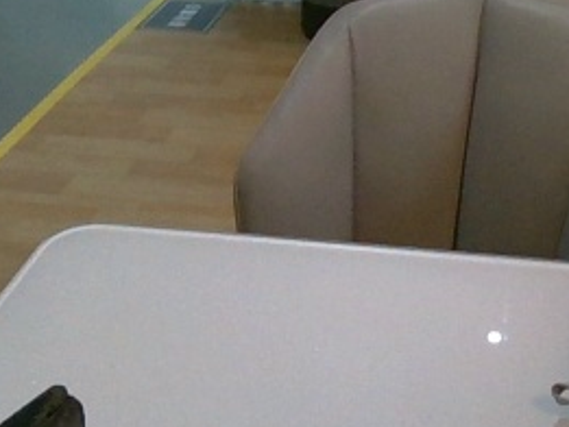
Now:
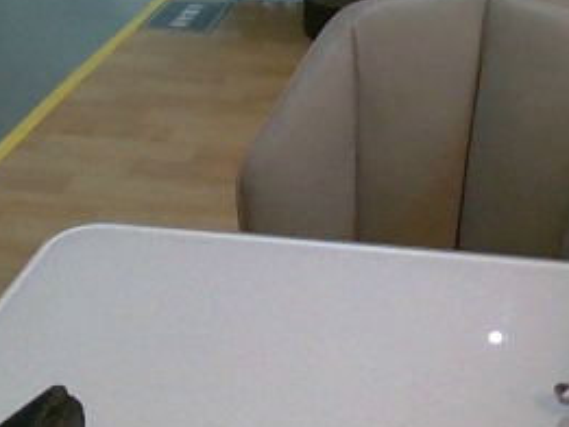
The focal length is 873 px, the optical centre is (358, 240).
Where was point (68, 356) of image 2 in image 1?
[66, 356]
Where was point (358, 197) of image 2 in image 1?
[355, 197]
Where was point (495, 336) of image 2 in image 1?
[494, 336]
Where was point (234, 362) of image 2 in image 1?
[231, 363]
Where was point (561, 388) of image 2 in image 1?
[558, 389]
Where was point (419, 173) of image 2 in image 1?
[417, 173]
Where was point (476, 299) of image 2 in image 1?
[473, 299]
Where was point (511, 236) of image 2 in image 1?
[508, 236]
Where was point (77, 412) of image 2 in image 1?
on the gripper
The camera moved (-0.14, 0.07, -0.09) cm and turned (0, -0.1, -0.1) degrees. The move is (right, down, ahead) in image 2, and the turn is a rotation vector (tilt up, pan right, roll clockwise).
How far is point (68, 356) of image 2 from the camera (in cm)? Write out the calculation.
Match in image 1: (66, 356)
Lens distortion: small
With the camera's turn undone = (66, 356) rotated by (0, 0.1, 0.1) degrees = (67, 355)
Disparity in x = 67 - 68 = -1 px, too small to triangulate
Depth by eye: about 66.5 cm
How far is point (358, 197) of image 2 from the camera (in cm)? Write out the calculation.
Match in image 1: (355, 197)
Lens distortion: small
With the camera's turn undone = (355, 197) rotated by (0, 0.1, 0.1) degrees = (357, 197)
Disparity in x = 357 - 358 = -1 px, too small to triangulate
Depth by eye: about 94.0 cm
